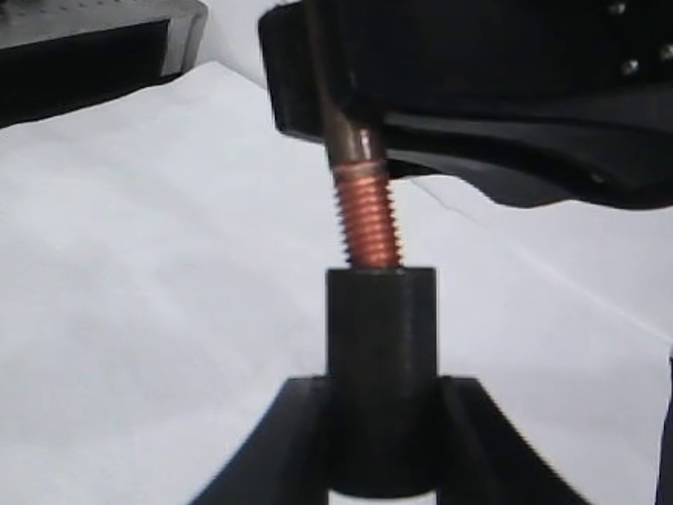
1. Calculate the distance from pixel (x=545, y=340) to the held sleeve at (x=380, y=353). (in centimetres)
60.0
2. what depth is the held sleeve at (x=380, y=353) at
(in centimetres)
11.2
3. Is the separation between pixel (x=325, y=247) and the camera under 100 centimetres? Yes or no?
Yes.
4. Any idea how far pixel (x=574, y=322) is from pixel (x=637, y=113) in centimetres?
63.8
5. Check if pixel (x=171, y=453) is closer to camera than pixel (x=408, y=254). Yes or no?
Yes.
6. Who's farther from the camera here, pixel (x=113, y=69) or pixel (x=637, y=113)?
pixel (x=113, y=69)
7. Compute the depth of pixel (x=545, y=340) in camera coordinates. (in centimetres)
68.0
